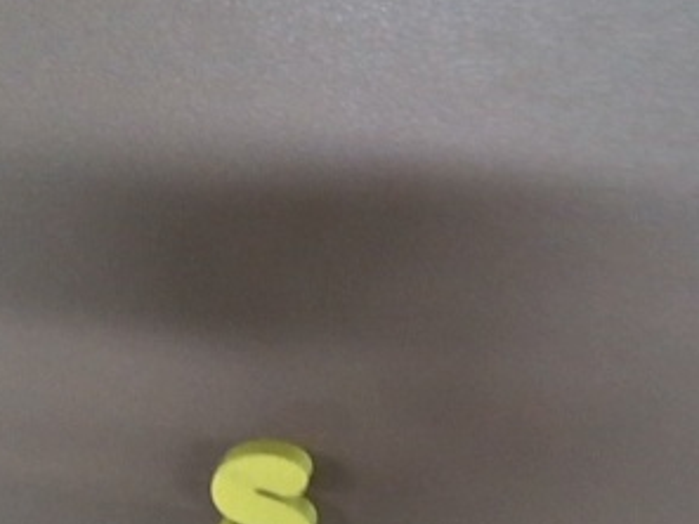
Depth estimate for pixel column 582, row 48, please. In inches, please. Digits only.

6.5

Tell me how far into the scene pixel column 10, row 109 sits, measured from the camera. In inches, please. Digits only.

6.8

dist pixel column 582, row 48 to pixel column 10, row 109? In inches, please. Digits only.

4.2

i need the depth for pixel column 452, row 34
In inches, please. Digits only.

6.5

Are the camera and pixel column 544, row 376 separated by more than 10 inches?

no

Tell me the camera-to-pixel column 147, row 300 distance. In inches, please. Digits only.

7.0

